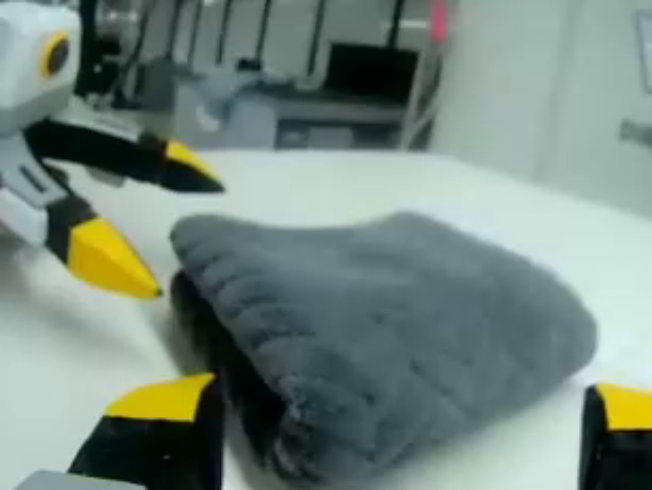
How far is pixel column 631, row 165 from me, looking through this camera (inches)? about 75.0 inches
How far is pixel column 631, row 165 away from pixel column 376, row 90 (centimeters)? about 191.3 centimeters
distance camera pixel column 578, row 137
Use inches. about 82.2 inches
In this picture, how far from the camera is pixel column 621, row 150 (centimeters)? about 193.5 centimeters
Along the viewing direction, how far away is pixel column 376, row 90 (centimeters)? about 318.4 centimeters
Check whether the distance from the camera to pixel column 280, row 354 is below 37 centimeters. yes
